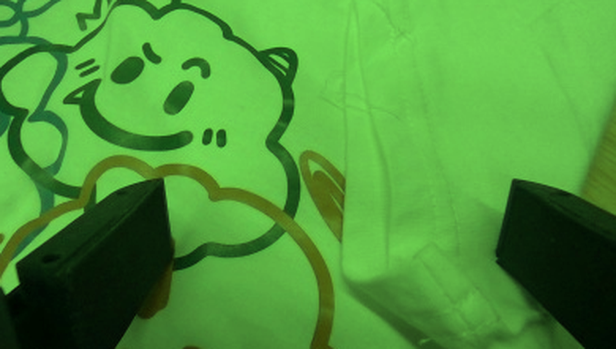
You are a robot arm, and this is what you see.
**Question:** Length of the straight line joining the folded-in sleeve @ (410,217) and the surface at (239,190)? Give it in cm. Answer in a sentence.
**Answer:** Measured in 3D, the distance from the folded-in sleeve @ (410,217) to the surface at (239,190) is 5 cm.

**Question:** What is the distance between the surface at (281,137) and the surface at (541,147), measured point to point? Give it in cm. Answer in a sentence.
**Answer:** The surface at (281,137) and the surface at (541,147) are 9 cm apart.

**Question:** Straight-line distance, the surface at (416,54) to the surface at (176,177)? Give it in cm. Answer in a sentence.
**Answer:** A string stretched from the surface at (416,54) to the surface at (176,177) would measure 10 cm.

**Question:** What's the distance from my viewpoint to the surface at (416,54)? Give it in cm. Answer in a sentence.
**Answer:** Along the camera's viewing axis, the surface at (416,54) is 13 cm out.

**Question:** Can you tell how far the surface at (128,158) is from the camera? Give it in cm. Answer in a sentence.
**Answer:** By my estimate, the surface at (128,158) is 11 cm from the camera.

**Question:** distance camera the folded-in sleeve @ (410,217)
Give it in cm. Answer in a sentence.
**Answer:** The photo places the folded-in sleeve @ (410,217) at a depth of 10 cm.

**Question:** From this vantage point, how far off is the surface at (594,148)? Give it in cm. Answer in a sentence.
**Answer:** Looking through the camera, the surface at (594,148) is about 11 cm away.

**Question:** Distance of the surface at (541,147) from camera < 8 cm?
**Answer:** no

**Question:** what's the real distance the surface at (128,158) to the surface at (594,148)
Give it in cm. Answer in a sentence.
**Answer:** A string stretched from the surface at (128,158) to the surface at (594,148) would measure 15 cm.

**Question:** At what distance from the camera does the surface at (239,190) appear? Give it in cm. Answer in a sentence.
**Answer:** Seen from the camera, the surface at (239,190) lies at a depth of 11 cm.

